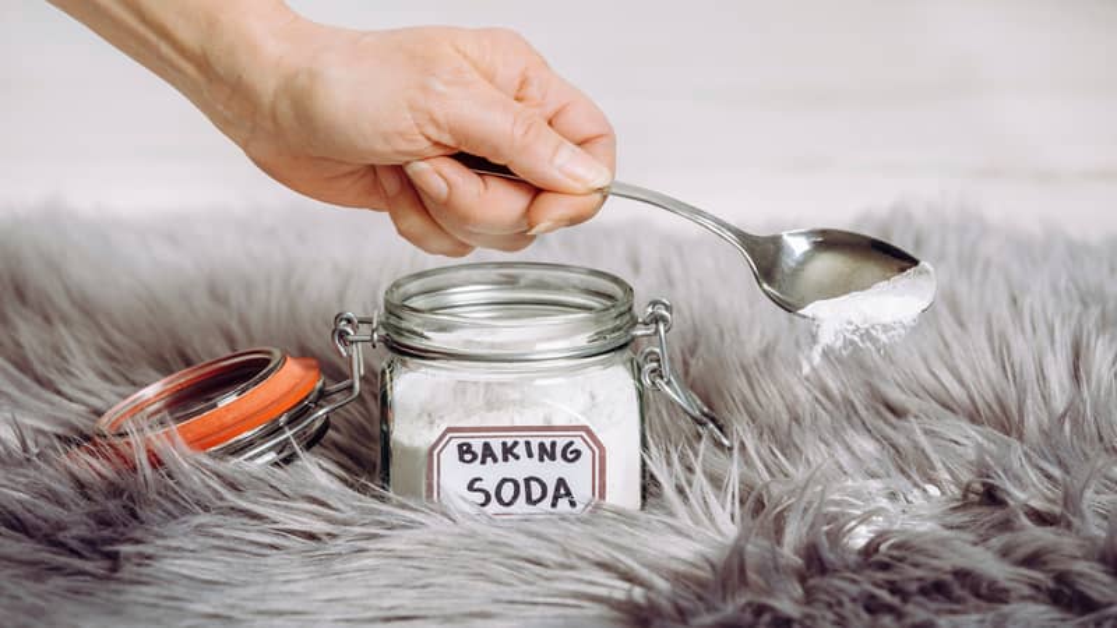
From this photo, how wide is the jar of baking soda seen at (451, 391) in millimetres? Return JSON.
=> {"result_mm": 73}
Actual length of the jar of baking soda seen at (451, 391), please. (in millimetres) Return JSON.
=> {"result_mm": 176}
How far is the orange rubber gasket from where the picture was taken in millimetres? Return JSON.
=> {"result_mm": 678}
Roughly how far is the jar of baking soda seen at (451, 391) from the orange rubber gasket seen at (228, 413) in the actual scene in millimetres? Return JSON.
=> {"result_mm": 75}
